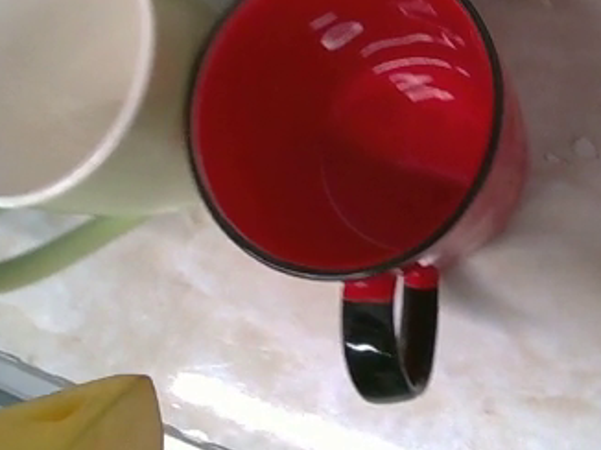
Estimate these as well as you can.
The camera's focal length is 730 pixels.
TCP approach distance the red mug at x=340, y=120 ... 0.18 meters.
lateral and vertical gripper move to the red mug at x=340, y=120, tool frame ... Left by 0.02 meters; down by 0.04 meters.
